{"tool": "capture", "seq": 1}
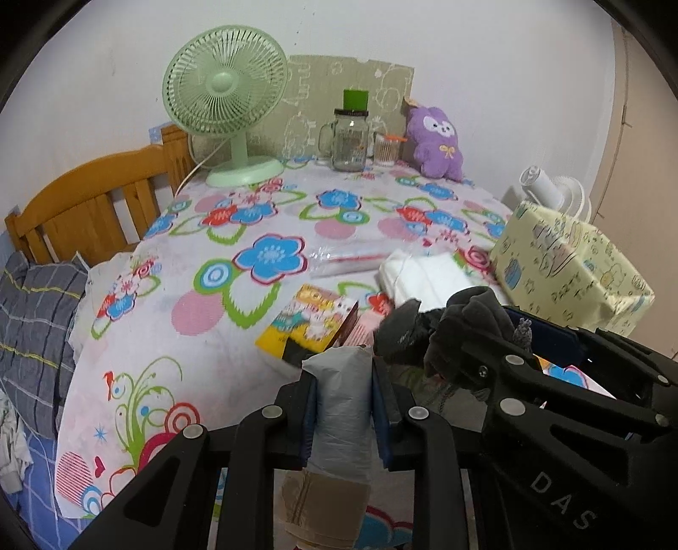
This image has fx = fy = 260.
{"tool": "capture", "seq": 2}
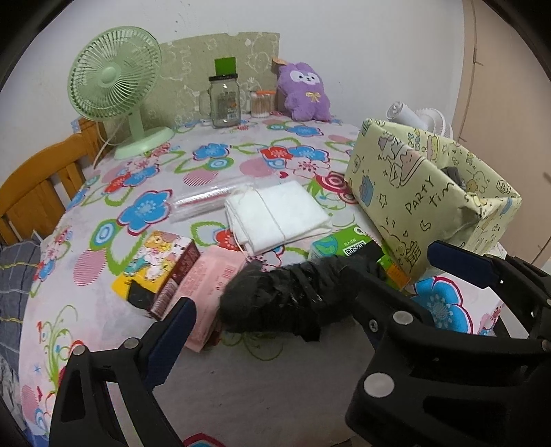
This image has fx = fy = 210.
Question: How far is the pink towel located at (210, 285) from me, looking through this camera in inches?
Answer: ~6.0 inches.

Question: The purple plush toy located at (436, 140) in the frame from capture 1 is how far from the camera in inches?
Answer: ~20.0 inches.

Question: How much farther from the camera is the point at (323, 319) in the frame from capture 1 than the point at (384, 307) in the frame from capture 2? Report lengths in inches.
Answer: 4.8 inches.

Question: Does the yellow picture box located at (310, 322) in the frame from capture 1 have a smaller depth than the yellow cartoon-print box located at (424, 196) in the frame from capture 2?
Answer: No.

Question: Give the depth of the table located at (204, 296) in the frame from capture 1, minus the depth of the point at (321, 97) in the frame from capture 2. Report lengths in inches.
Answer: -9.9 inches.

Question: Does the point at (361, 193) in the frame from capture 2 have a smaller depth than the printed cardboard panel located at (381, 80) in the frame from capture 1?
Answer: Yes.

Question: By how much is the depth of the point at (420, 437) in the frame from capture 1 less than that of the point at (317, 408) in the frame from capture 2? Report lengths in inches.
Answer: 1.3 inches.

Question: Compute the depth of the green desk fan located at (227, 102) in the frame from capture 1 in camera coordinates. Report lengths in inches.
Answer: ~11.8 inches.

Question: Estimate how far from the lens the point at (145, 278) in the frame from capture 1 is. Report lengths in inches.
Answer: ~9.7 inches.

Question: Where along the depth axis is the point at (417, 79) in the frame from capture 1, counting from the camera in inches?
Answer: ~19.1 inches.

